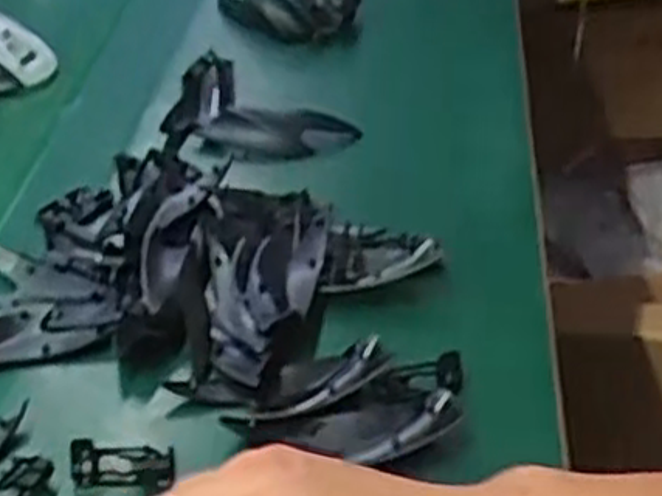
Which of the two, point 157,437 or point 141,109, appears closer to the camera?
point 157,437

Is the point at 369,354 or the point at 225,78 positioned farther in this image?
the point at 225,78

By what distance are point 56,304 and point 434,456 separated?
0.640 ft

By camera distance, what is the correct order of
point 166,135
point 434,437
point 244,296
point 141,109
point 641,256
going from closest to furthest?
point 434,437 < point 244,296 < point 166,135 < point 141,109 < point 641,256

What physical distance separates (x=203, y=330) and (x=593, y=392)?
2.106ft

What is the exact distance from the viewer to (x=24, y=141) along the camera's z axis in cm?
68.4

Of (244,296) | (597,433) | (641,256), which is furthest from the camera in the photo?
(641,256)

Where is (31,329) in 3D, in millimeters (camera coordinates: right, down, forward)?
(-143, 39, 491)

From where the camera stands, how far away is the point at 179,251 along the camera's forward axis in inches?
20.67

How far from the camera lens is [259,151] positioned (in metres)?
0.618

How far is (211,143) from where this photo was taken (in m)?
0.630

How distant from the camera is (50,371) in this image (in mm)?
481

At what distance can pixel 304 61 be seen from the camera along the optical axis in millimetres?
746

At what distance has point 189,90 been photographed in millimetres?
699

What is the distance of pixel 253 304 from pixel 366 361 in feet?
0.206

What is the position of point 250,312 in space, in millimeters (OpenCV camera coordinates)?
(-38, 31, 498)

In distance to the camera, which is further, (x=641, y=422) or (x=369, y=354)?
(x=641, y=422)

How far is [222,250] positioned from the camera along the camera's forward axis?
0.531 metres

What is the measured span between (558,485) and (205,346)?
0.193 m

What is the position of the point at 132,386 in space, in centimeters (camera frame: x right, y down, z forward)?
(-9.1, 6.4, 47.5)

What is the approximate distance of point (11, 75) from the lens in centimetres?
67.9

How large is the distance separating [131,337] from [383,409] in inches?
4.81

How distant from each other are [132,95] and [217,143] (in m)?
0.093
